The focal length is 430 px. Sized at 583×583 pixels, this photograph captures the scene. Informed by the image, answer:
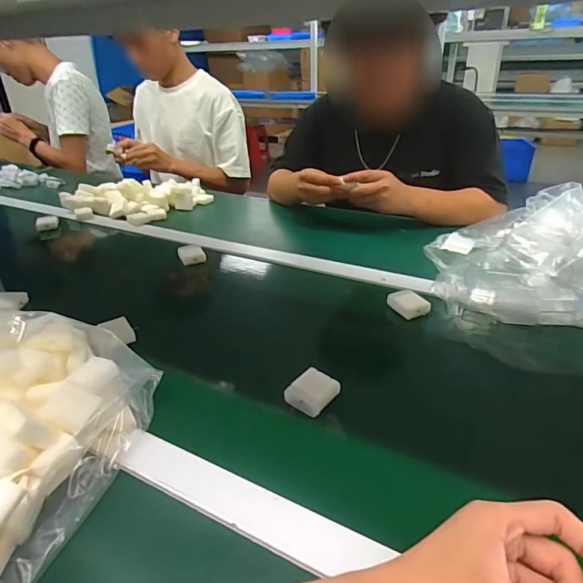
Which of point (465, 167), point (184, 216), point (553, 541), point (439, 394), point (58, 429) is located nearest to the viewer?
point (553, 541)

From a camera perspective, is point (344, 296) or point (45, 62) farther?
point (45, 62)

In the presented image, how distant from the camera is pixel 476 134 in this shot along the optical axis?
87.5 centimetres

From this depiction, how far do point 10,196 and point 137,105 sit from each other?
1.517 ft

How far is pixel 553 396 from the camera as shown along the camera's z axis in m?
0.994

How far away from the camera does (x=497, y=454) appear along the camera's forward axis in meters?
1.071

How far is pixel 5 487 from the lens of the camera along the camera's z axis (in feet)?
0.933

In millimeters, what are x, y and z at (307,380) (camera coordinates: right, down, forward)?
(17, 96, 462)

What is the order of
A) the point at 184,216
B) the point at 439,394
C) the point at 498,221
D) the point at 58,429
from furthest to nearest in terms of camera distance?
the point at 439,394, the point at 184,216, the point at 498,221, the point at 58,429

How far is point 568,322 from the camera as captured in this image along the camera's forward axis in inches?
21.97

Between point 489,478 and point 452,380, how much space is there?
254 mm

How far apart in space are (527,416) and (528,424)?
18 mm

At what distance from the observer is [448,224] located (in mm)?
905

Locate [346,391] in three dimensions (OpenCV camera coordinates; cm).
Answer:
(15.7, 28.5, 122.8)

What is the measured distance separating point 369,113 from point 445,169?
0.663 ft

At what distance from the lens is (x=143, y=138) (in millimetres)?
1339

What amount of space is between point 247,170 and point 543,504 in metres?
1.145

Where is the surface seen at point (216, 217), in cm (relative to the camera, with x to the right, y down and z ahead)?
(-18.8, -18.5, 108.4)

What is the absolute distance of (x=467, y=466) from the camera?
111.2cm

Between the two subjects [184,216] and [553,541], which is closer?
[553,541]

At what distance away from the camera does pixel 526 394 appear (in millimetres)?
1036

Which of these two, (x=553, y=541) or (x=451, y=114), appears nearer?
(x=553, y=541)

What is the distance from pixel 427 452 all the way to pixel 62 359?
1019mm
